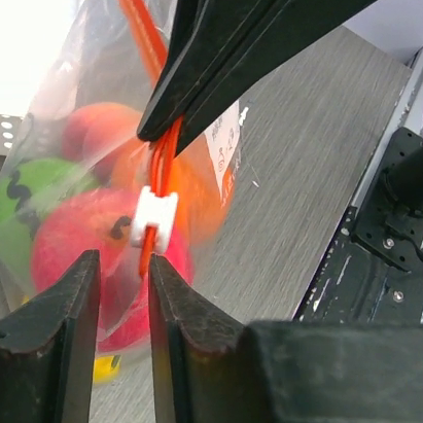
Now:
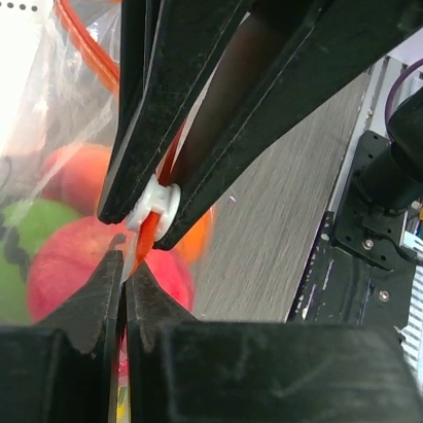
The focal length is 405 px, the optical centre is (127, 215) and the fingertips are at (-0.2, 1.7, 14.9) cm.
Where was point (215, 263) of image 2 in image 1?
[231, 247]
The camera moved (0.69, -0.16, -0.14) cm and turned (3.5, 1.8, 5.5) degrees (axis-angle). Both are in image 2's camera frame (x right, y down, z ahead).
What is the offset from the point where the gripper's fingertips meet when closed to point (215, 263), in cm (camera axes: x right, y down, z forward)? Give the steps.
Match in image 1: (231, 247)
Lens distortion: small
With the camera's turn undone = (231, 247) rotated by (-3.5, -1.8, -5.5) degrees = (222, 262)
Shift in x = 222 − 215 = 7 px, too small to triangulate
Depth by eye ≈ 38.9 cm
Right of the camera = (x − centre x) × depth / focal length = (215 − 127) × 38.9 / 405 = 8.5 cm
Down from the camera = (y − centre y) × depth / focal length = (263 − 215) × 38.9 / 405 = 4.6 cm
From the fingertips = (right, down, depth) − fingertips = (8.5, 4.6, 38.9) − (-0.2, 1.7, 14.9) = (8.7, 2.9, 24.0) cm
Is that point where the fingertips would close? no
